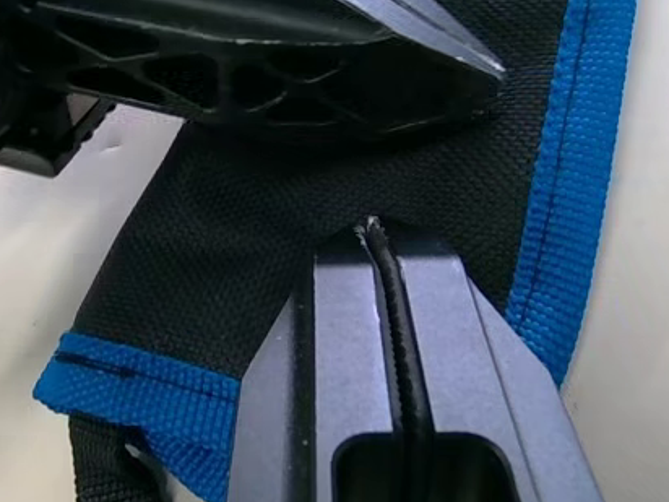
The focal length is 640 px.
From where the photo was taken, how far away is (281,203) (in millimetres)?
110

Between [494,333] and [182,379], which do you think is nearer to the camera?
[494,333]

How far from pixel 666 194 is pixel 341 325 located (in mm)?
63

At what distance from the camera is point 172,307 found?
10.6 centimetres

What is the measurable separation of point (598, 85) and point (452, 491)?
0.226 ft

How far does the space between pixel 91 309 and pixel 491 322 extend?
0.072 metres

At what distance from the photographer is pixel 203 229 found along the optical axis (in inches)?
4.36

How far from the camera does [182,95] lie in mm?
99

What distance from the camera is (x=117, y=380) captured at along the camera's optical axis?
0.332ft

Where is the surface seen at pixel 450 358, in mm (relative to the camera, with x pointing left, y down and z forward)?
(-12, 11, 66)

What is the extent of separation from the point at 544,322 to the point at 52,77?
8.5 centimetres

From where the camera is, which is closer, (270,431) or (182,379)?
(270,431)

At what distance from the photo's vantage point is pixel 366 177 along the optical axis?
0.108 m

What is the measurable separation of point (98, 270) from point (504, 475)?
3.57 inches

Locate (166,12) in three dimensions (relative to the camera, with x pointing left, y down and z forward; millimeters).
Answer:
(25, -35, 91)

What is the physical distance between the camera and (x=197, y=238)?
0.361 feet

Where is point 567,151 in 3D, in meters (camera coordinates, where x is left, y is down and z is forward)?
(-0.035, -0.015, 0.097)

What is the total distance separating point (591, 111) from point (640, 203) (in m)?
0.016

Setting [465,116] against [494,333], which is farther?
[465,116]

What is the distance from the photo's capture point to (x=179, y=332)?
10.4 centimetres

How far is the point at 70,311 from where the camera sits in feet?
0.398
